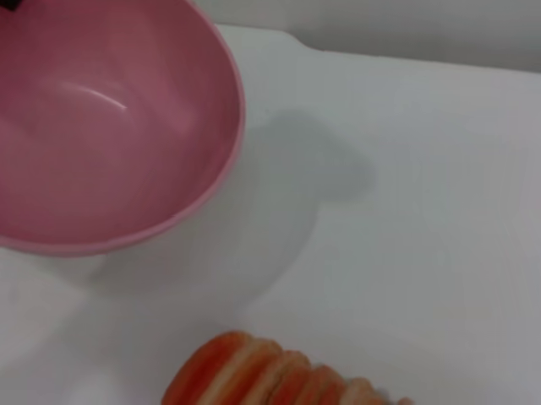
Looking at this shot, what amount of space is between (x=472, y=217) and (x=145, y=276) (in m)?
0.208

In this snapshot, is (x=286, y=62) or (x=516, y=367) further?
(x=286, y=62)

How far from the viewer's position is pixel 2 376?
0.944ft

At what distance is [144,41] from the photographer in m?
0.308

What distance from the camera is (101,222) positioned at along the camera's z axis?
0.940ft

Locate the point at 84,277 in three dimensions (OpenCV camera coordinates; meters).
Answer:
(-0.120, 0.046, 0.324)

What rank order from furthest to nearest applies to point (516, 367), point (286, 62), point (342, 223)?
point (286, 62)
point (342, 223)
point (516, 367)

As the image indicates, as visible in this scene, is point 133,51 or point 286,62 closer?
point 133,51

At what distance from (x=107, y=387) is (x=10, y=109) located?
0.557 ft

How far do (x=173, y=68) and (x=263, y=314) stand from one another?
156mm

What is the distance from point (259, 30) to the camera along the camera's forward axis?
477mm

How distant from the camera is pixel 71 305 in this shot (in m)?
0.312

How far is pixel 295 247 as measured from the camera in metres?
0.324

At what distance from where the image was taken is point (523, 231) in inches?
12.22

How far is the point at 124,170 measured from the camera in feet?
1.010

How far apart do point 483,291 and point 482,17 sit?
0.211 meters

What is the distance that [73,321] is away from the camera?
0.306m

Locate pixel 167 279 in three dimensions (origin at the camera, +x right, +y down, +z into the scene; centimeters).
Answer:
(-6.7, 4.7, 31.9)

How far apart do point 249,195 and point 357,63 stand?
0.510 ft

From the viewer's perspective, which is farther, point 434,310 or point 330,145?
point 330,145

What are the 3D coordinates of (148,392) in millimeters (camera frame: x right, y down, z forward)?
(-69, 102, 277)

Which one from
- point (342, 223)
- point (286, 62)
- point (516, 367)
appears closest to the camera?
point (516, 367)

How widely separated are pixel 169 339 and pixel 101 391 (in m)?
0.044
